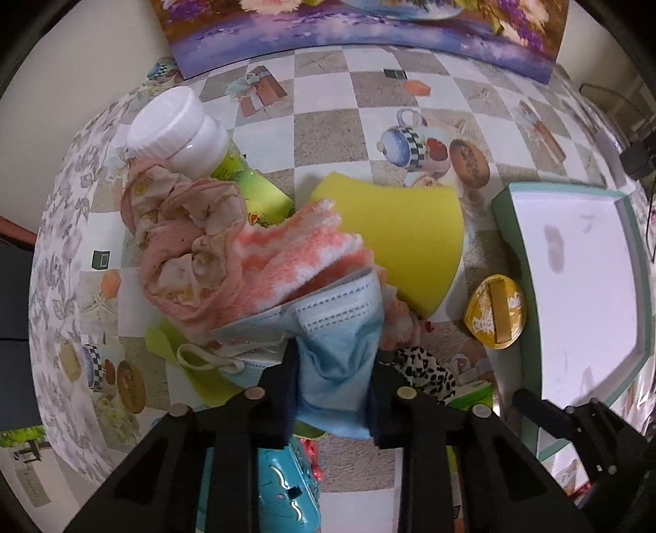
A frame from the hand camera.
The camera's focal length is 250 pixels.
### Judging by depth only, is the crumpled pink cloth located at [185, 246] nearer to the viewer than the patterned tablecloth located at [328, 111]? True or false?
True.

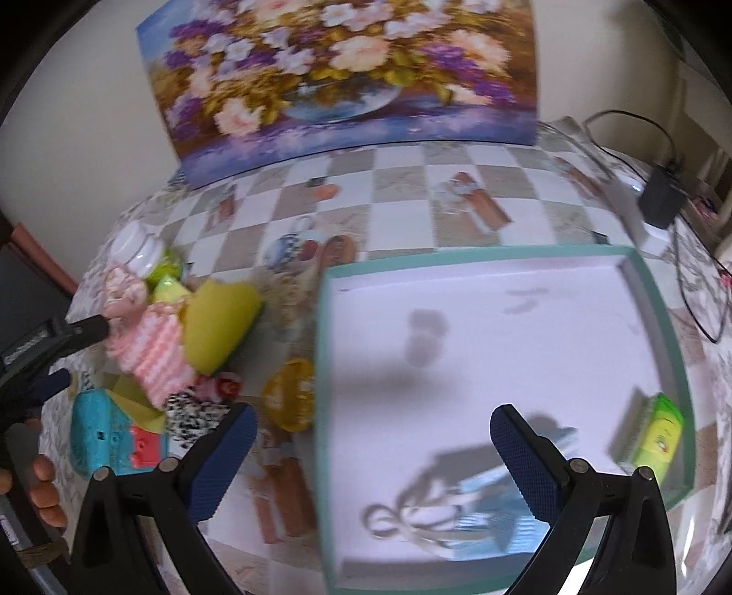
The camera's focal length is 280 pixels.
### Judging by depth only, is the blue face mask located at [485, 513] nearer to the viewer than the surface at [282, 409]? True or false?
True.

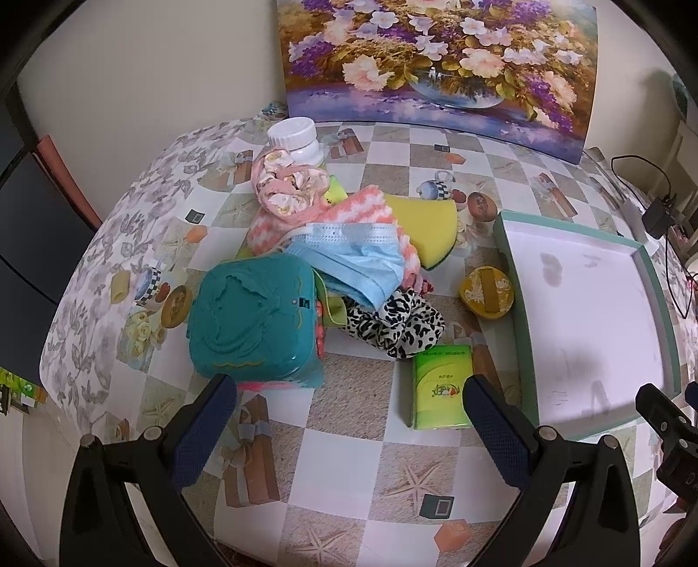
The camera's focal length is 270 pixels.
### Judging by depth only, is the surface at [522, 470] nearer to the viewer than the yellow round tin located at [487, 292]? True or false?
True.

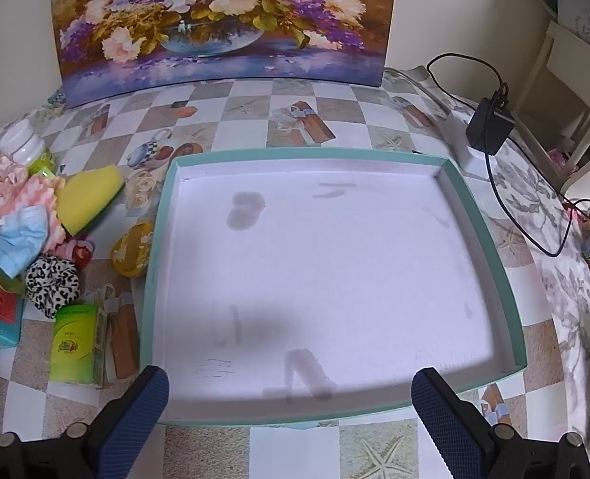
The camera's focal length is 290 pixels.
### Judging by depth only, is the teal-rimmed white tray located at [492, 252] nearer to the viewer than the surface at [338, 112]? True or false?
True.

